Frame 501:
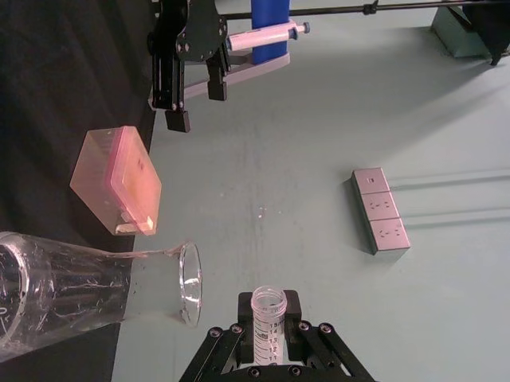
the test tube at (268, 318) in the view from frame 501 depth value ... 5.7 inches
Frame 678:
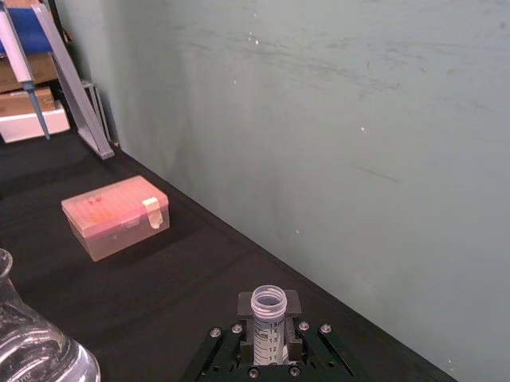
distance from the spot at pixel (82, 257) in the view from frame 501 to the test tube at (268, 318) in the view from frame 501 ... 3.9 inches
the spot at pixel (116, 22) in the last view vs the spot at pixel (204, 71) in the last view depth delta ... 10.0 inches
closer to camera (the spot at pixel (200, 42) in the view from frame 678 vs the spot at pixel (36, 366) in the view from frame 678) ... the spot at pixel (36, 366) in the view from frame 678
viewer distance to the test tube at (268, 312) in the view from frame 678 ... 5.7 inches
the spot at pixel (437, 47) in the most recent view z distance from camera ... 19.4 inches
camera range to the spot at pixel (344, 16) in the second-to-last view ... 55.8 inches
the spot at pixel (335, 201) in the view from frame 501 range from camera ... 35.3 inches
